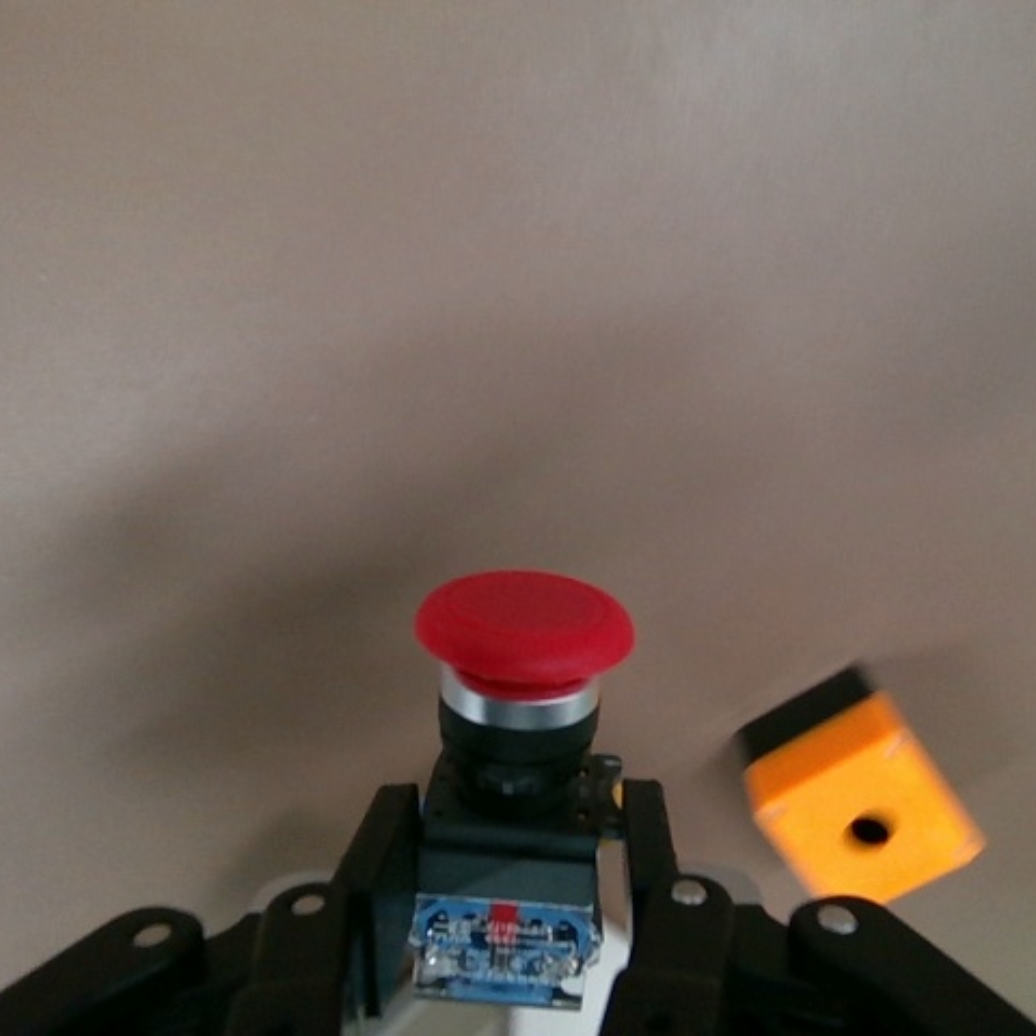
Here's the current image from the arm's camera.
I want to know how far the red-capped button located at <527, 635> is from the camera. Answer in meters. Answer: ~0.131 m
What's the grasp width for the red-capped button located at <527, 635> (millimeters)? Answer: ~34 mm
